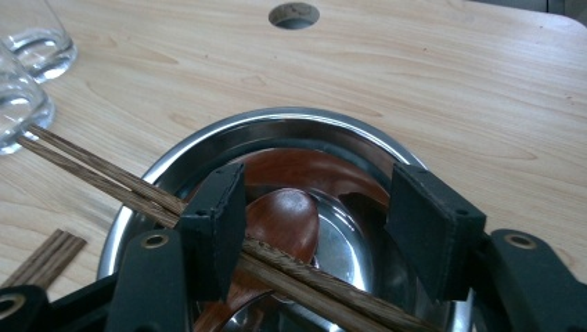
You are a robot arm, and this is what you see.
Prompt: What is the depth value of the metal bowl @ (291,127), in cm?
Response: 15.0cm.

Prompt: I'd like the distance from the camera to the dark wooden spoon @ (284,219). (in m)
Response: 0.145m.

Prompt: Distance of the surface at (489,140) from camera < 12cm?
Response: Nope.

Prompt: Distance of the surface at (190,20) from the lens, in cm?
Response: 29.5cm.

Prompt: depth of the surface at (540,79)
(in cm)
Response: 22.6cm.

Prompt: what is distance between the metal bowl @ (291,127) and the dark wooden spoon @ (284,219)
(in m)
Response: 0.045m.

